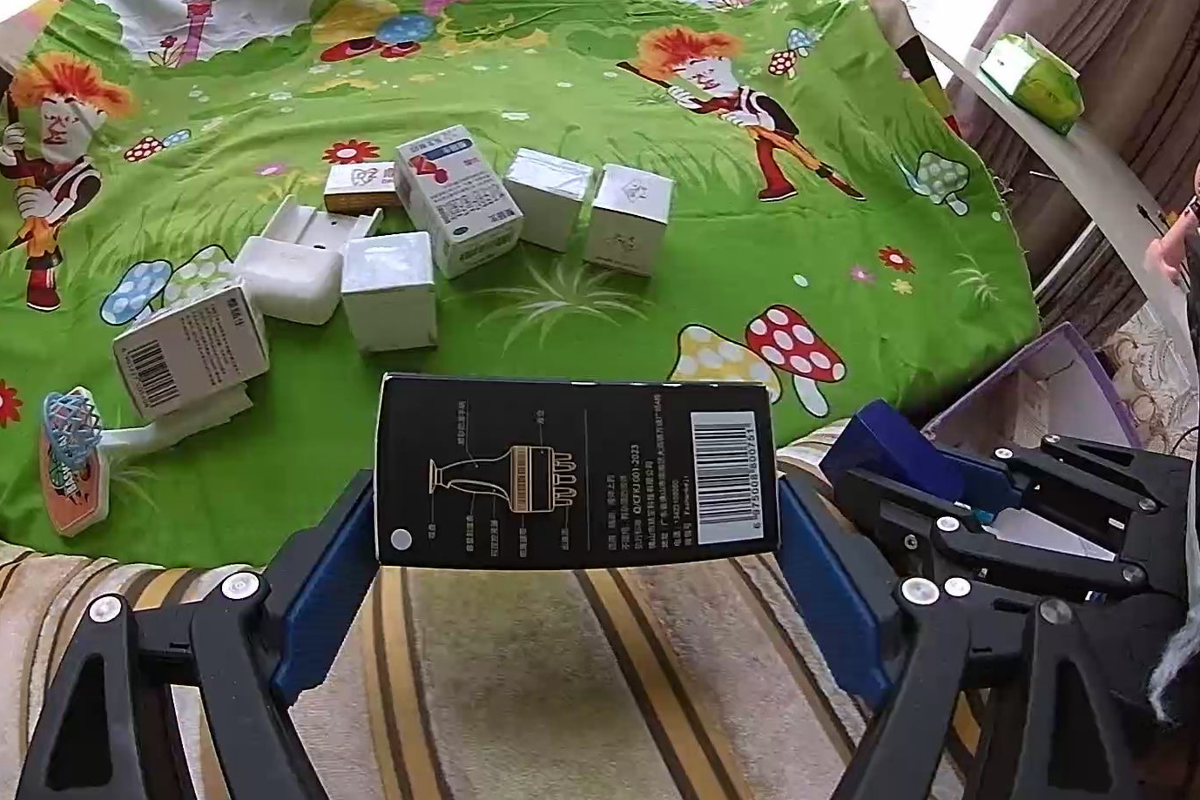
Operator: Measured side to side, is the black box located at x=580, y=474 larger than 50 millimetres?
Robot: nope
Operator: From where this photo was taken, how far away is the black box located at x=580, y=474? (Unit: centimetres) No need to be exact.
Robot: That's 10 centimetres.
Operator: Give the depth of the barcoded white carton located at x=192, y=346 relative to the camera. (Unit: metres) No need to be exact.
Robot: The depth is 0.18 metres.
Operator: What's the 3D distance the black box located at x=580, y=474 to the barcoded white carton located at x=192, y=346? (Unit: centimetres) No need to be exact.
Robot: Around 18 centimetres, point to point.
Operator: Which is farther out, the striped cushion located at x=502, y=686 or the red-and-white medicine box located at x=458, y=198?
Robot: The red-and-white medicine box lies farther out.
